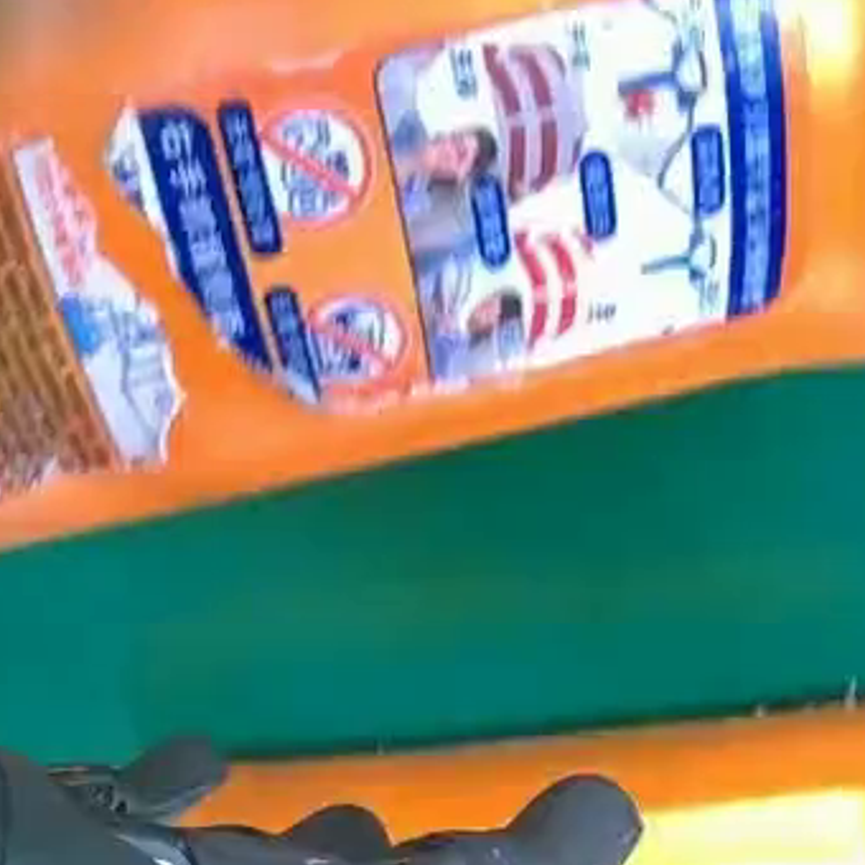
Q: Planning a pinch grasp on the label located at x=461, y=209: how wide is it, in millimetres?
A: Something like 45 millimetres.
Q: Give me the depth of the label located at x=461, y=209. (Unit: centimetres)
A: The label located at x=461, y=209 sits about 14.1 centimetres away.
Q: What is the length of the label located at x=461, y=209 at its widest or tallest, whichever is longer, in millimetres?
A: I'd guess 80 millimetres.
